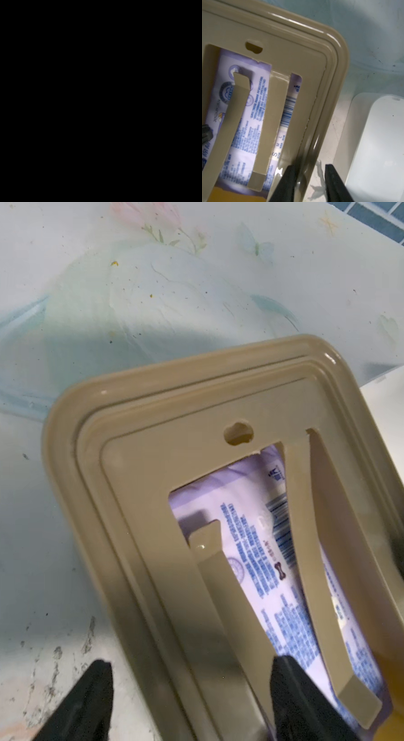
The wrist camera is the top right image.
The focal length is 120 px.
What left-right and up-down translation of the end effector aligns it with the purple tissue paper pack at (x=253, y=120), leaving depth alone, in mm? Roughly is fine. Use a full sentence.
In the plane perpendicular to the gripper's axis, the tool must move to align with the purple tissue paper pack at (x=253, y=120) by 51 millimeters left and 23 millimeters up.

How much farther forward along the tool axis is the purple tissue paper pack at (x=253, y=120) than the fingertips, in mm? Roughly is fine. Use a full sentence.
For the fingertips to be even with the purple tissue paper pack at (x=253, y=120), the arm must advance 29 millimeters.

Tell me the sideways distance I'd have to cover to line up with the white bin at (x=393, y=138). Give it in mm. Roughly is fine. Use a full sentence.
Taken left-right from the claw, the white bin at (x=393, y=138) is located 134 millimeters right.

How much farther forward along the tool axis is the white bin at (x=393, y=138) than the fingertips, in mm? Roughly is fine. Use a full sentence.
Depth-wise, along the approach, the white bin at (x=393, y=138) lies in front of the fingers by 82 millimeters.

